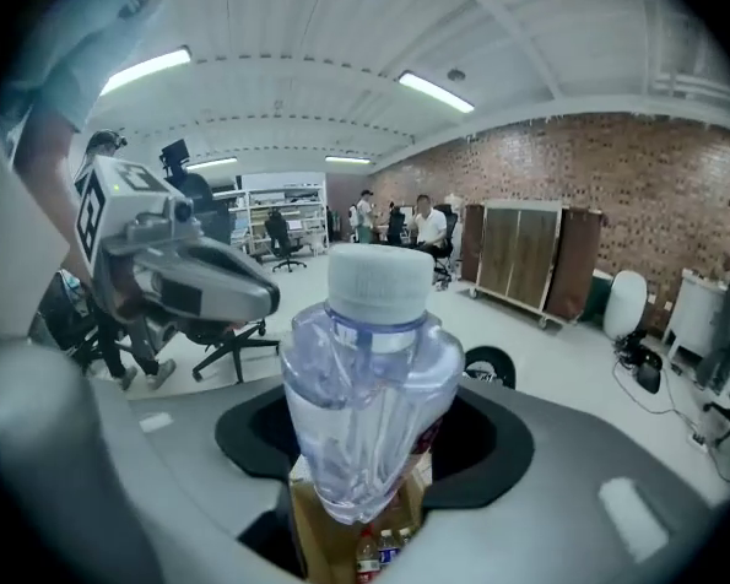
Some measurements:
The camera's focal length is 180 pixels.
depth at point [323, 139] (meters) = 3.548
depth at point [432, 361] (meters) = 0.062
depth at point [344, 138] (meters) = 3.572
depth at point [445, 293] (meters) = 2.165
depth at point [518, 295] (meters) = 1.412
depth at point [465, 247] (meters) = 1.929
